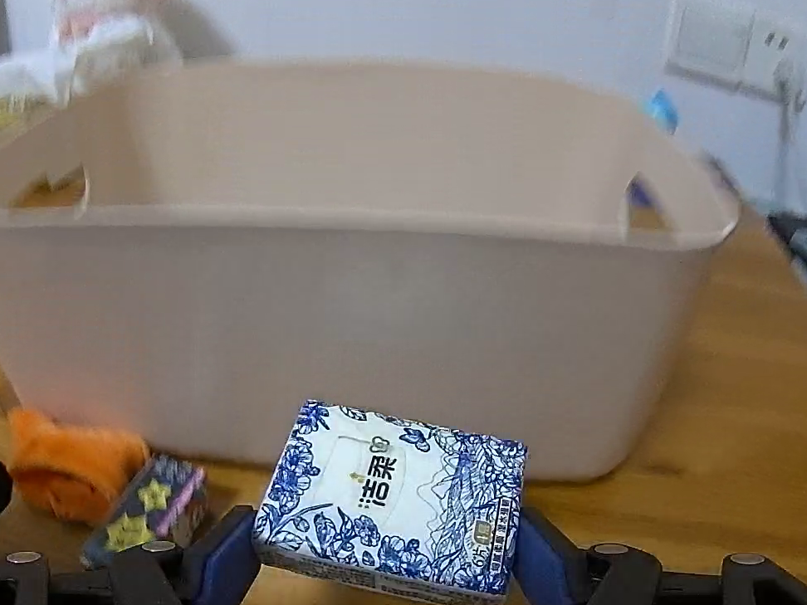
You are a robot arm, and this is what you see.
- closer one (the blue-and-white tissue pack, the beige plastic basket): The blue-and-white tissue pack
- the blue-and-white tissue pack physical width: 56 mm
